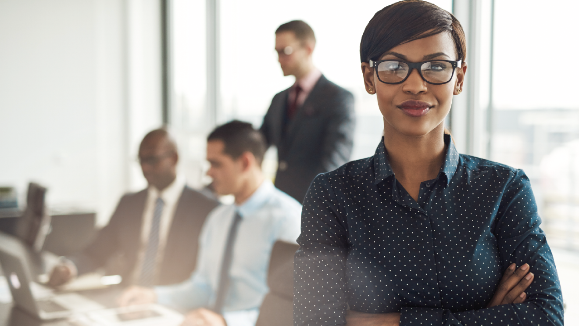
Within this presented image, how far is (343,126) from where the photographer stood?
2435 millimetres

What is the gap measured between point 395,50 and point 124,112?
16.8 ft

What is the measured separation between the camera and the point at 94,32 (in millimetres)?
5495

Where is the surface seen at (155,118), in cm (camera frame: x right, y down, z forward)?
(-153, -51, 578)

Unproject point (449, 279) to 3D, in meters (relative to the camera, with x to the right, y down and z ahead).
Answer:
(0.32, 0.23, 1.02)

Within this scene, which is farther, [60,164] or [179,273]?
[60,164]

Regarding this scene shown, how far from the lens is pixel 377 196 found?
110 centimetres

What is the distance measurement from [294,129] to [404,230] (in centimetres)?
162

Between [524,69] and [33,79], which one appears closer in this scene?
[524,69]

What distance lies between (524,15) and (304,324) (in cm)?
203

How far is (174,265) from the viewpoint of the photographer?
2583 millimetres

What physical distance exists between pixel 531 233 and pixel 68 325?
1.37 m

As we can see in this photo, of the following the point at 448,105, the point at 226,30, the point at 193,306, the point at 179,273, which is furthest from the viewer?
the point at 226,30

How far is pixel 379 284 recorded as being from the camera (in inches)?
41.2

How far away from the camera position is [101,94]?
558 centimetres

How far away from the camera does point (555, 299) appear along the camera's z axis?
1015mm

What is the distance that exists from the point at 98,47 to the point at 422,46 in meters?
5.17

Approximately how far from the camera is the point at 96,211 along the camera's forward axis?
16.4 ft

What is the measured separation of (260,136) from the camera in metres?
2.45

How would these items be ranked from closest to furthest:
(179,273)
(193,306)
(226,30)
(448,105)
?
(448,105)
(193,306)
(179,273)
(226,30)

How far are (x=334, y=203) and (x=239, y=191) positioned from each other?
3.89 ft

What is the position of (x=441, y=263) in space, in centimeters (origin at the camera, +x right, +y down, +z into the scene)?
(31, 20, 103)

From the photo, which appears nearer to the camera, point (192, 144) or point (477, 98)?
point (477, 98)
